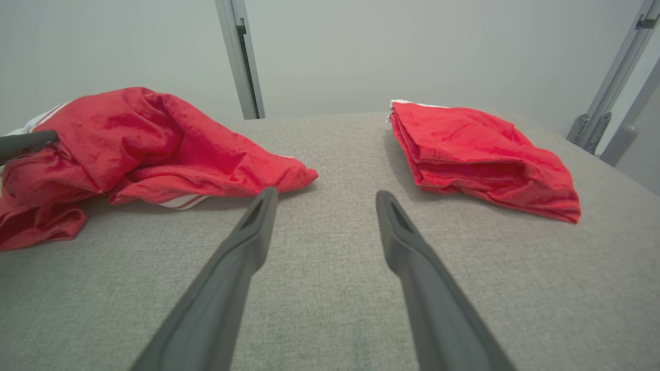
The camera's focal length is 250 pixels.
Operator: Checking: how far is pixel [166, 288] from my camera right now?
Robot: 181 mm
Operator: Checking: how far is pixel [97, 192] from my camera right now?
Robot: 214 mm
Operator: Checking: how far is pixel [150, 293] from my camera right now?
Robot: 178 mm
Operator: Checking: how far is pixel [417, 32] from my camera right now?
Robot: 615 mm
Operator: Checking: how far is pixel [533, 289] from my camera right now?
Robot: 170 mm
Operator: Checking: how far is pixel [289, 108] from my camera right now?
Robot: 726 mm
